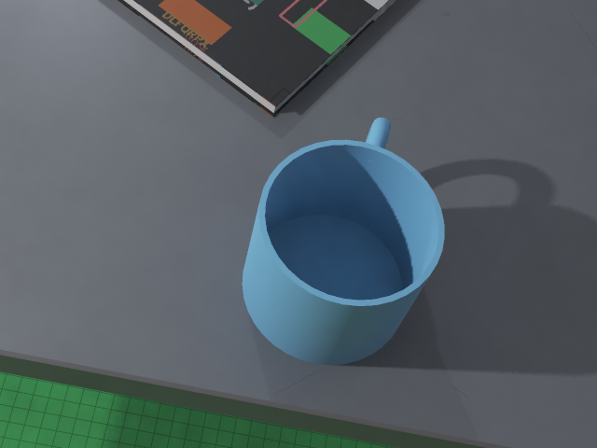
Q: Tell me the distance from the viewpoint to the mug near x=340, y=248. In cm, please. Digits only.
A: 54.7
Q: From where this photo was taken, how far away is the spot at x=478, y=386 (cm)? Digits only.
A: 52.4
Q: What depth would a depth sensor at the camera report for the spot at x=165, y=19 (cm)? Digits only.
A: 59.5
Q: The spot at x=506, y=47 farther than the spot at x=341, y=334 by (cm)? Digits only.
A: 15.9
